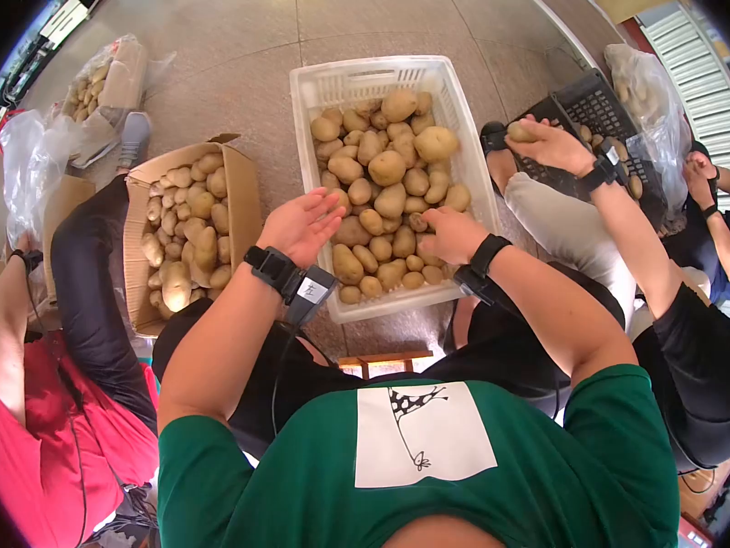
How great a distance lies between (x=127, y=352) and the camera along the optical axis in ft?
1.295

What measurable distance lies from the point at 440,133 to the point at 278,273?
388 mm

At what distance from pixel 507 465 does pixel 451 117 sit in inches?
23.11

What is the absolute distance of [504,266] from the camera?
0.318 meters

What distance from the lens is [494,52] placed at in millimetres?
691

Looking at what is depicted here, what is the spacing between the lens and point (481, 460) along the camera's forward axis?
17.8 cm

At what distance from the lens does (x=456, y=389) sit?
278 millimetres

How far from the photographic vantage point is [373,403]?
27.6cm

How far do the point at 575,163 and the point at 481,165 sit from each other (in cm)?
18.8

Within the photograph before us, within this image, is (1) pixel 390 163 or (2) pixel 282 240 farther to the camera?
(1) pixel 390 163

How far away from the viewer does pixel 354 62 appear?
413 millimetres

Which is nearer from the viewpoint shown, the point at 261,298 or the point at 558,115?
the point at 261,298

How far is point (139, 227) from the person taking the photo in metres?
0.520

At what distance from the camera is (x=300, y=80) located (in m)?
0.422

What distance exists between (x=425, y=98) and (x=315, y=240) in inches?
16.89

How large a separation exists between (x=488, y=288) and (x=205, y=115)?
2.853 feet

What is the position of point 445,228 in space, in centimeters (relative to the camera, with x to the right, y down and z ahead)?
(11.2, -6.4, 37.7)

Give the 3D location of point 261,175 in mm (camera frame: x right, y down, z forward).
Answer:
(-273, -261, 671)

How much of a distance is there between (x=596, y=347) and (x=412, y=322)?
1.716ft

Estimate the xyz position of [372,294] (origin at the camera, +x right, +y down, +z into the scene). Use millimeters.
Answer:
(13, 36, 490)

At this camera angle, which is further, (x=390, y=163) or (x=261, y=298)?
(x=390, y=163)
